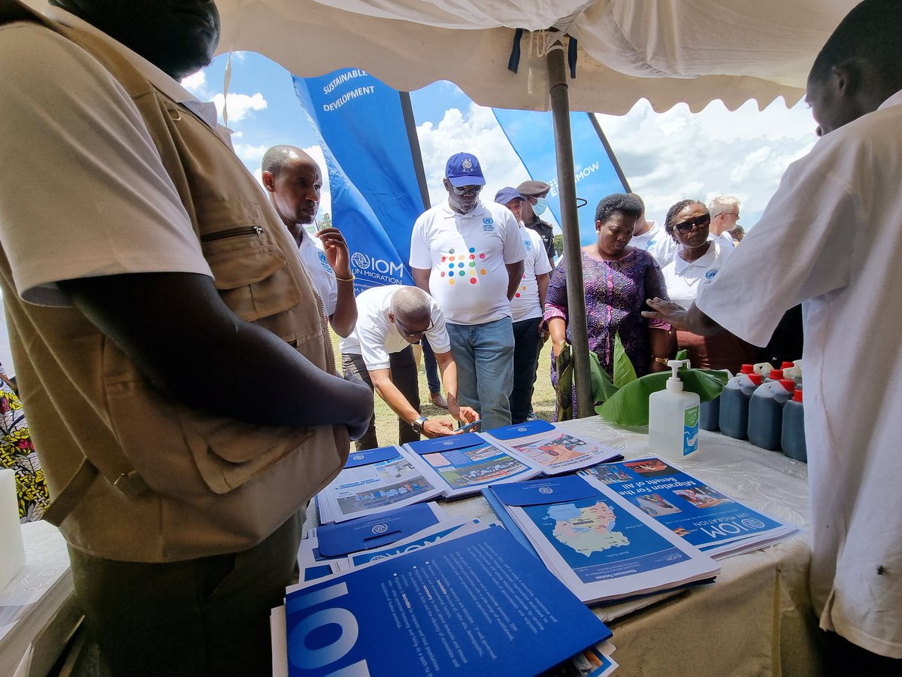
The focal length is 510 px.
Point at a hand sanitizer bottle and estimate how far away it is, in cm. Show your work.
Position in the image: (673, 418)
Edge pixels: (672, 457), (676, 359)
Size in the image = √((676 - 672)² + (457 - 359)²) = 98 px
Real size ≈ 22.9 cm
Depth = focal length · real size / size in the image = 510 · 22.9 / 98 = 119.2 cm
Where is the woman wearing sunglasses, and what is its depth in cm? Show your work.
Position in the image: (694, 275)
Edge pixels: (681, 201), (718, 367)
Size in the image = √((718 - 681)² + (367 - 201)²) = 170 px
Real size ≈ 77.5 cm
Depth = focal length · real size / size in the image = 510 · 77.5 / 170 = 232.5 cm
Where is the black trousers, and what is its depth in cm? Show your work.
Position in the image: (524, 366)
Edge pixels: (519, 423), (528, 320)
Size in the image = √((528 - 519)² + (423 - 320)²) = 103 px
Real size ≈ 58.1 cm
Depth = focal length · real size / size in the image = 510 · 58.1 / 103 = 287.7 cm
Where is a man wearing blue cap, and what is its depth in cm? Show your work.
Position in the image: (473, 285)
Edge pixels: (454, 155), (491, 426)
Size in the image = √((491 - 454)² + (426 - 155)²) = 274 px
Real size ≈ 132.6 cm
Depth = focal length · real size / size in the image = 510 · 132.6 / 274 = 246.8 cm
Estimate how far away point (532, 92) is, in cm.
198.9
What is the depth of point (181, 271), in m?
0.64
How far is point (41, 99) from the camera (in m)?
0.61
